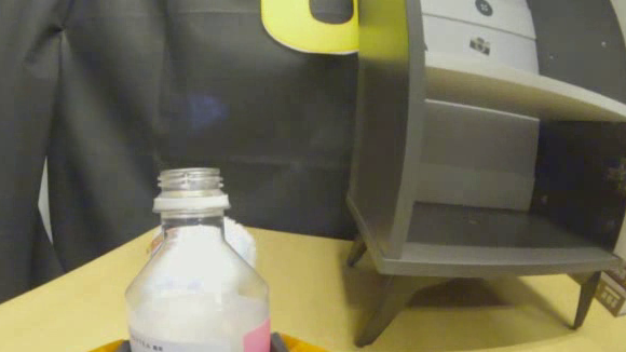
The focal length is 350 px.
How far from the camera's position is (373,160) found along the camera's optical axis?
1.380 feet

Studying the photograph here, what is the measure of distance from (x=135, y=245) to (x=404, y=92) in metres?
0.56

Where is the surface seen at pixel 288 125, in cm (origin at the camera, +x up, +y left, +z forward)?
(12.4, 5.1, 75.1)

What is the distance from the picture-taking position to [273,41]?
0.72m

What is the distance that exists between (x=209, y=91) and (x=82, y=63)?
0.38 metres

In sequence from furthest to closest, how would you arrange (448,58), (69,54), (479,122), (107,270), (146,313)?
(69,54) > (479,122) > (107,270) > (448,58) > (146,313)

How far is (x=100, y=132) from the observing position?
0.76 meters

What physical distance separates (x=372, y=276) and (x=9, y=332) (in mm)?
550

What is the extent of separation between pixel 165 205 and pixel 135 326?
0.05 metres

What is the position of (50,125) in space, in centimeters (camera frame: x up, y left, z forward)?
(15.3, 67.7, 70.3)

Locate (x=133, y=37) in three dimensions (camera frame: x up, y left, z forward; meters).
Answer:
(0.402, 0.425, 0.711)

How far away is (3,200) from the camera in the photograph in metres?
0.57

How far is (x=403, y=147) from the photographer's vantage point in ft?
0.98

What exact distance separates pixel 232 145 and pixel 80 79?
0.47 meters

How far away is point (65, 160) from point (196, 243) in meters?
0.89

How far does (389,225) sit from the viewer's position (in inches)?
12.66

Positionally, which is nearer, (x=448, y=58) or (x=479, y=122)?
(x=448, y=58)

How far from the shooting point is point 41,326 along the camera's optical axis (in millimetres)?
270

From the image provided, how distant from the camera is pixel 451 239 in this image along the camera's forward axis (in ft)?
1.27

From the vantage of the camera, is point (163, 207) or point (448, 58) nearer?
point (163, 207)

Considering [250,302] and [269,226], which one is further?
[269,226]

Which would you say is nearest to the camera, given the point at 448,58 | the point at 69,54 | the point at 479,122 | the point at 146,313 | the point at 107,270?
the point at 146,313

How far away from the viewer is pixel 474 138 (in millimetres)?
559
